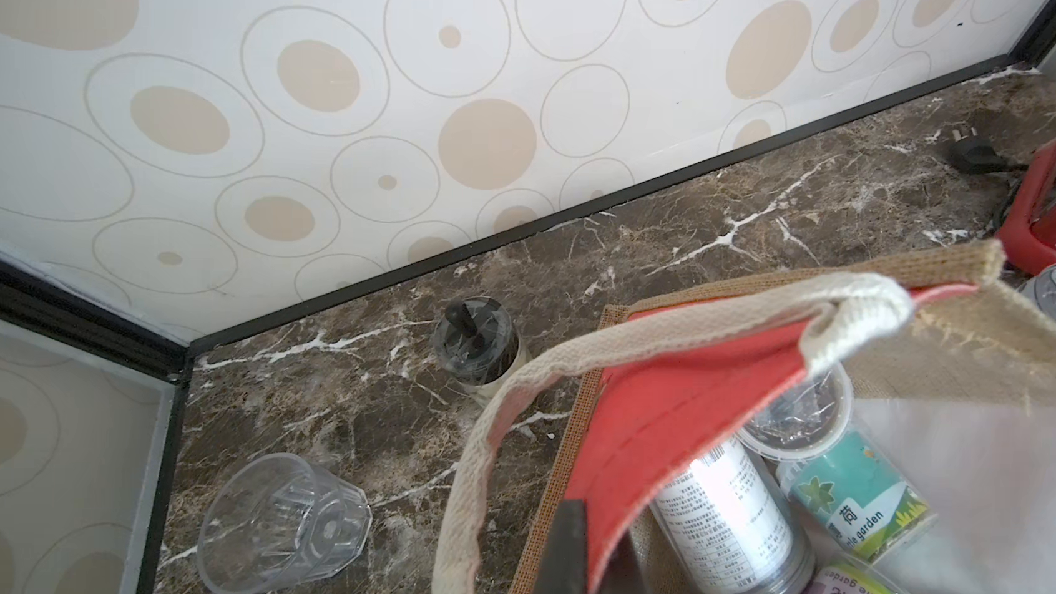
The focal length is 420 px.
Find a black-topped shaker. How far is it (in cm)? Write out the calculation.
Location: (474, 344)
Endpoints: (448, 371), (508, 312)
Apparent size = √((508 − 448)² + (371 − 312)²) = 84 px
Actual size ≈ 6.1 cm
Depth = focal length × actual size / apparent size = 420 × 6.1 / 84 = 30.5 cm
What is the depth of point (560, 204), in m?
0.55
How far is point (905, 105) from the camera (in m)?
0.55
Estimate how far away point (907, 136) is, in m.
0.52
